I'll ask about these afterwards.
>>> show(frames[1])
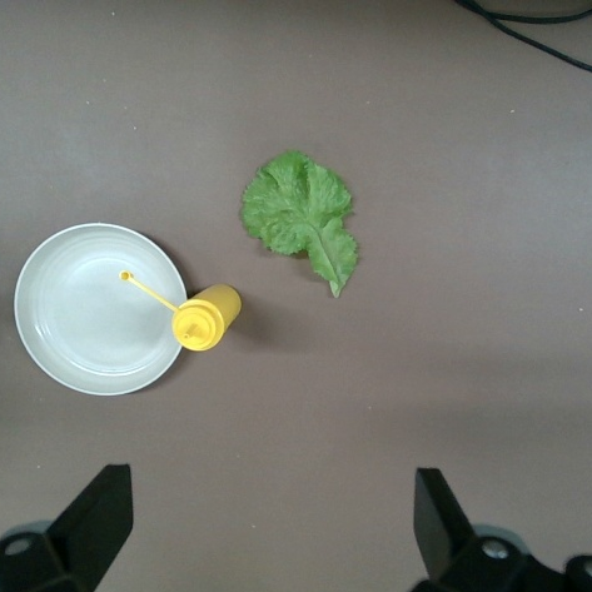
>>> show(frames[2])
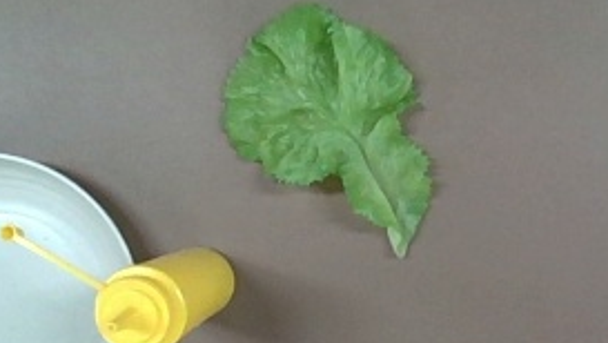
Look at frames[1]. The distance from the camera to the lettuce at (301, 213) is 0.55 metres.
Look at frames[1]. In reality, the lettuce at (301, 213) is 0.15 metres wide.
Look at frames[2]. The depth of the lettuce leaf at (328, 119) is 0.56 metres.
